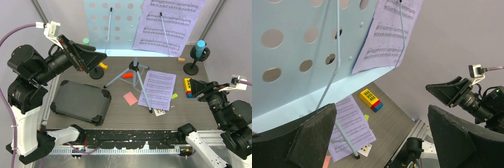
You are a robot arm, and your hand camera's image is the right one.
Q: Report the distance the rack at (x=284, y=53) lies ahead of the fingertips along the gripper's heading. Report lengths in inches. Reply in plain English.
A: Around 2.6 in forward.
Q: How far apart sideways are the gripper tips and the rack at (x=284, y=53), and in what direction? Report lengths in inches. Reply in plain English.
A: From here, 4.5 in to the left.
